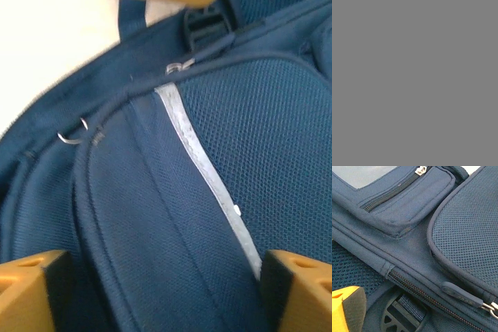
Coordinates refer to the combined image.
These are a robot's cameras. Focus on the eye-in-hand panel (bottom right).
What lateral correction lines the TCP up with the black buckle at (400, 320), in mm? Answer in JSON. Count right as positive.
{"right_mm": -25}
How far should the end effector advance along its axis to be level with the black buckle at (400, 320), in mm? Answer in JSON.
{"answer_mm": 14}
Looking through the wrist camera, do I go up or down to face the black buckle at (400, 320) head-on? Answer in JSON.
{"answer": "down"}
